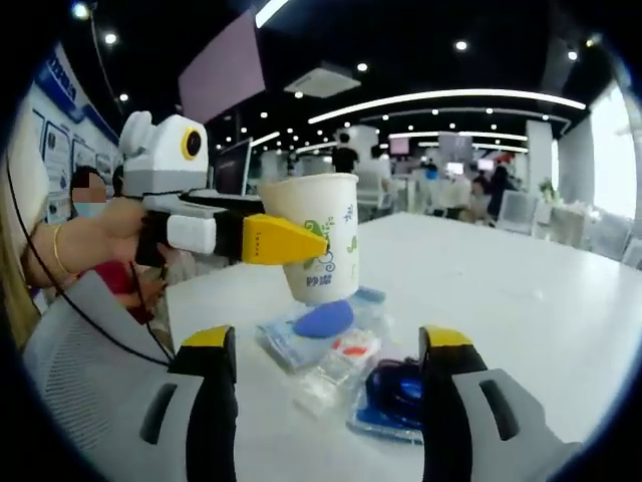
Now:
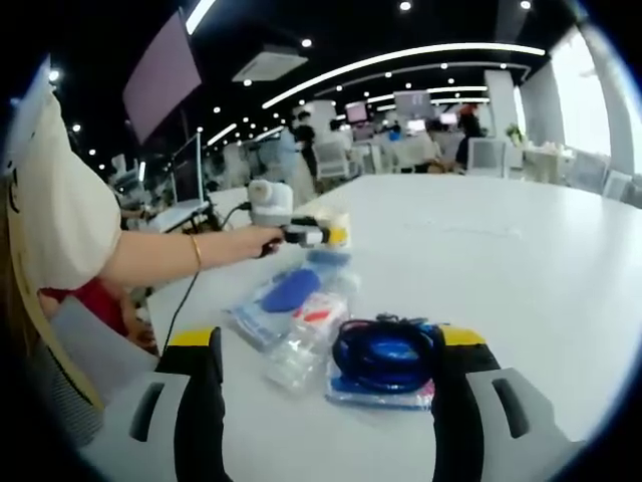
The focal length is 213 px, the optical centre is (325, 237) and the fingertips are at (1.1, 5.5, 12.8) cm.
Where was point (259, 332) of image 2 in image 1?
[289, 354]
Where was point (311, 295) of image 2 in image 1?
[349, 329]
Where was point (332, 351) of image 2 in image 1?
[365, 386]
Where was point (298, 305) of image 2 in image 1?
[332, 335]
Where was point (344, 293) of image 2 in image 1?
[379, 332]
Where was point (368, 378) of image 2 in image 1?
[399, 414]
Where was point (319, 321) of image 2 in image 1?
[356, 356]
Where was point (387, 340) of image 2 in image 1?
[413, 381]
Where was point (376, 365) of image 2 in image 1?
[405, 403]
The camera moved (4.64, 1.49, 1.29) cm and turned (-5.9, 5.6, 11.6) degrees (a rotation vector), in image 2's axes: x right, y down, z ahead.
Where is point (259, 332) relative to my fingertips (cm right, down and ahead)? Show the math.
Match in image 1: (289, 354)
Lens distortion: too large to triangulate
Depth ≈ 26.2 cm
Right of the camera ≈ -9.1 cm
Down from the camera ≈ 13.1 cm
Offset = (right, down, depth) − fingertips = (-9.1, 13.1, 26.2) − (1.1, 5.5, 12.8) = (-10.2, 7.6, 13.4) cm
Between the fingers? no
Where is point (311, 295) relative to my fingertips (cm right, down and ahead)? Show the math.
Match in image 1: (349, 329)
Lens distortion: too large to triangulate
Depth ≈ 26.0 cm
Right of the camera ≈ -1.8 cm
Down from the camera ≈ 7.3 cm
Offset = (right, down, depth) − fingertips = (-1.8, 7.3, 26.0) − (1.1, 5.5, 12.8) = (-2.9, 1.8, 13.2) cm
Between the fingers? no
